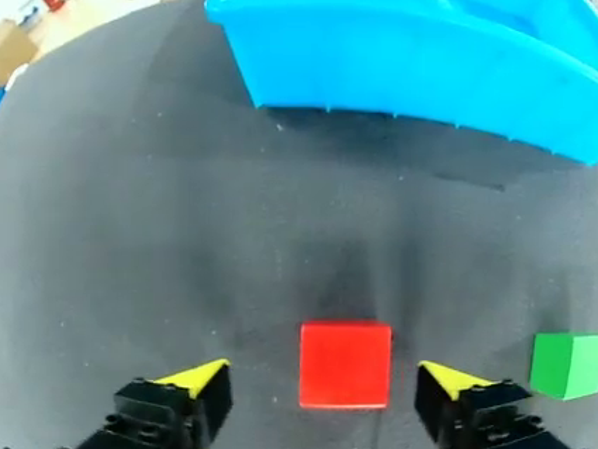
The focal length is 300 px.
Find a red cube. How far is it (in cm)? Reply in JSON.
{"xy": [344, 356], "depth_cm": 9.3}
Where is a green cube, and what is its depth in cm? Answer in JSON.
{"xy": [569, 361], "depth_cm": 9.1}
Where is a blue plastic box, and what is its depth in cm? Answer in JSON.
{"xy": [349, 9], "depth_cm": 7.4}
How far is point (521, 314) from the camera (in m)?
0.12
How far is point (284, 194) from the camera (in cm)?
13.3
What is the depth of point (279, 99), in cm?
13.5
